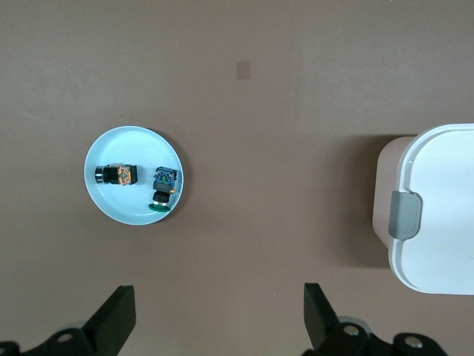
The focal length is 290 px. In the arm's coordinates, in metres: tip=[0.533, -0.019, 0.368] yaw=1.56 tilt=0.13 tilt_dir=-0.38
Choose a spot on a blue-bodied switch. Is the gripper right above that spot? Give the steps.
Blue-bodied switch: at (164, 189)
Going straight down, the gripper lands at: (243, 172)
Offset right in the image ≈ -0.141 m
Offset up in the image ≈ -0.025 m
Image right, in the arm's axes = (cos(yaw), sin(yaw)) = (cos(1.56), sin(1.56)) = (0.011, 1.000)
Image up, in the arm's axes = (-sin(yaw), cos(yaw)) = (-1.000, 0.011)
Move = offset right × image right + offset up × image up = -0.141 × (0.011, 1.000) + (-0.025) × (-1.000, 0.011) = (0.023, -0.141) m
Goal = tip + move = (0.533, -0.019) + (0.023, -0.141) = (0.556, -0.160) m
Length of the move = √(0.023² + (-0.141)²) = 0.143 m
Lined up (within 0.02 m)? 0.143 ≥ 0.02, so no
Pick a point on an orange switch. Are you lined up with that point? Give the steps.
Orange switch: at (115, 174)
Going straight down, the gripper lands at: (243, 172)
Offset right in the image ≈ -0.228 m
Offset up in the image ≈ 0.004 m
Image right, in the arm's axes = (cos(yaw), sin(yaw)) = (cos(1.56), sin(1.56)) = (0.011, 1.000)
Image up, in the arm's axes = (-sin(yaw), cos(yaw)) = (-1.000, 0.011)
Move = offset right × image right + offset up × image up = -0.228 × (0.011, 1.000) + 0.004 × (-1.000, 0.011) = (-0.007, -0.228) m
Goal = tip + move = (0.533, -0.019) + (-0.007, -0.228) = (0.526, -0.247) m
Length of the move = √((-0.007)² + (-0.228)²) = 0.228 m
Lined up (within 0.02 m)? 0.228 ≥ 0.02, so no
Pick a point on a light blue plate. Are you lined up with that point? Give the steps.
Light blue plate: at (104, 208)
Going straight down, the gripper lands at: (243, 172)
Offset right in the image ≈ -0.262 m
Offset up in the image ≈ -0.065 m
Image right, in the arm's axes = (cos(yaw), sin(yaw)) = (cos(1.56), sin(1.56)) = (0.011, 1.000)
Image up, in the arm's axes = (-sin(yaw), cos(yaw)) = (-1.000, 0.011)
Move = offset right × image right + offset up × image up = -0.262 × (0.011, 1.000) + (-0.065) × (-1.000, 0.011) = (0.062, -0.263) m
Goal = tip + move = (0.533, -0.019) + (0.062, -0.263) = (0.595, -0.282) m
Length of the move = √(0.062² + (-0.263)²) = 0.270 m
Lined up (within 0.02 m)? 0.270 ≥ 0.02, so no
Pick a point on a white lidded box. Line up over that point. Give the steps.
White lidded box: at (444, 208)
Going straight down, the gripper lands at: (243, 172)
Offset right in the image ≈ 0.268 m
Offset up in the image ≈ -0.022 m
Image right, in the arm's axes = (cos(yaw), sin(yaw)) = (cos(1.56), sin(1.56)) = (0.011, 1.000)
Image up, in the arm's axes = (-sin(yaw), cos(yaw)) = (-1.000, 0.011)
Move = offset right × image right + offset up × image up = 0.268 × (0.011, 1.000) + (-0.022) × (-1.000, 0.011) = (0.025, 0.268) m
Goal = tip + move = (0.533, -0.019) + (0.025, 0.268) = (0.558, 0.249) m
Length of the move = √(0.025² + 0.268²) = 0.269 m
Lined up before moving (within 0.02 m)? 0.269 ≥ 0.02, so no
